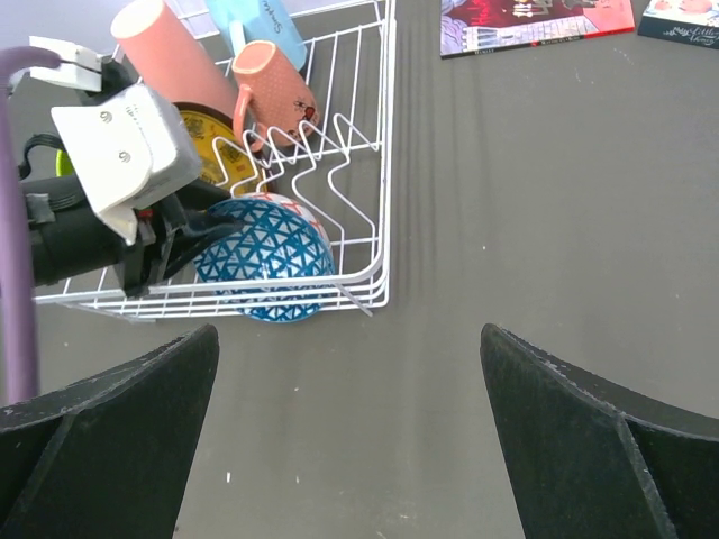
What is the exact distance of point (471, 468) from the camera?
320 millimetres

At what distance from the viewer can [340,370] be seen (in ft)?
1.241

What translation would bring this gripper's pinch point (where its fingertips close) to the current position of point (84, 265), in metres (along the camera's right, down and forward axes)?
(-0.155, -0.025, 0.103)

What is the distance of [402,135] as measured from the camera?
18.46 inches

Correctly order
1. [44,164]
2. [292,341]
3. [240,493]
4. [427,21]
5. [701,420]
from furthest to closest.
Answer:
1. [44,164]
2. [427,21]
3. [292,341]
4. [240,493]
5. [701,420]

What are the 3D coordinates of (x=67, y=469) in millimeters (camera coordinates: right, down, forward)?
(-48, 32, 71)

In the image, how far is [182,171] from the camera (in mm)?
208

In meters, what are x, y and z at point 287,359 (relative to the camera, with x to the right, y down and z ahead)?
(-0.065, 0.078, 0.395)

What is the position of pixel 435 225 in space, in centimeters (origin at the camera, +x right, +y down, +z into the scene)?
(7.1, -4.5, 41.3)

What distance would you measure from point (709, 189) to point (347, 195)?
0.316 m

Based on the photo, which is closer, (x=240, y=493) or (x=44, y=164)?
(x=240, y=493)

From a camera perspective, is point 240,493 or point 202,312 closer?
point 240,493

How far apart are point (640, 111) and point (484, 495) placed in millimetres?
367

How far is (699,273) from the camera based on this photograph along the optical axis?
0.334 m

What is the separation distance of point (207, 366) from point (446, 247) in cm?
29.6

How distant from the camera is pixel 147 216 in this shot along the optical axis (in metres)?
0.240

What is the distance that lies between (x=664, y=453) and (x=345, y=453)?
0.314 m

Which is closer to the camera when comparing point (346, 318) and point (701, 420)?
point (701, 420)

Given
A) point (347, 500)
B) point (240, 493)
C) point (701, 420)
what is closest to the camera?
point (701, 420)

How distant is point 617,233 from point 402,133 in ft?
0.758

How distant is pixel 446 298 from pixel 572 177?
0.160 meters

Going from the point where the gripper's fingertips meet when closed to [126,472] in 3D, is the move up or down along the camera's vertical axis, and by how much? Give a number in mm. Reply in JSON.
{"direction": "down", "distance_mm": 21}

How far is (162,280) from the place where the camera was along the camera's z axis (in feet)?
1.022

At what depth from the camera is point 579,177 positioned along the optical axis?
39.4 centimetres

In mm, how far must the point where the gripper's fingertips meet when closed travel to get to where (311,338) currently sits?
254

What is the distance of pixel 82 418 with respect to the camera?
0.248 feet

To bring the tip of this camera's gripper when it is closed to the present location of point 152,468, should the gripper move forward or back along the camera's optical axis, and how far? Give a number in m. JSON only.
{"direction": "back", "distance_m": 0.048}
